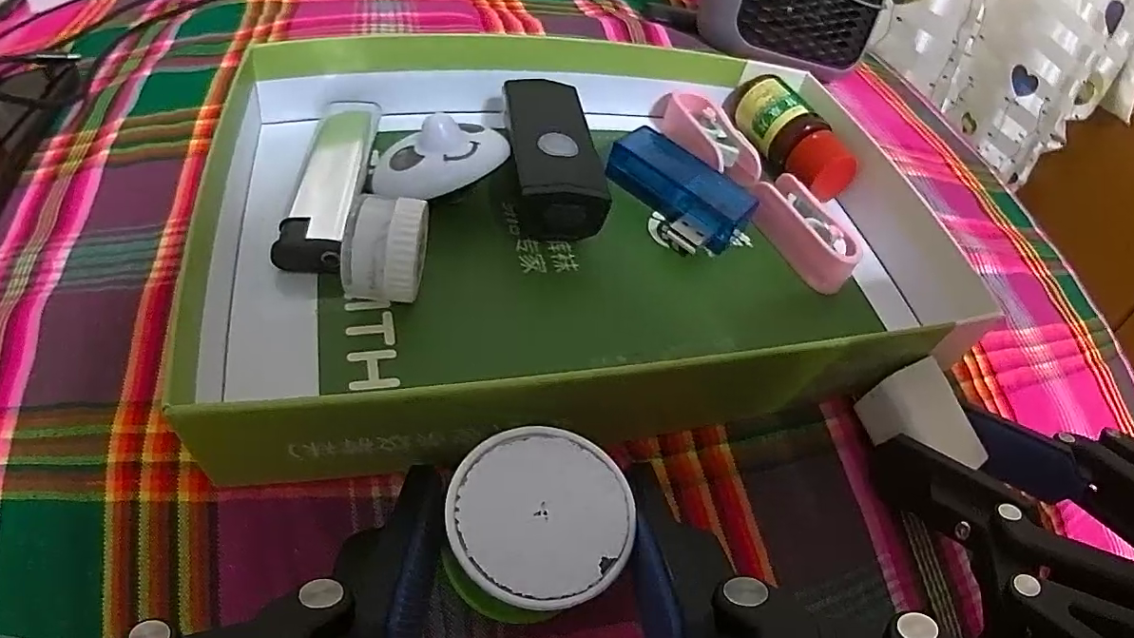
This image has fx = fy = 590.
> What's the grasp width for the round white-lidded jar, in meters?
0.034 m
> Which is the far one, the green box or the black torch?
The black torch
> depth from camera for the round white-lidded jar
In meters, please.
0.097 m
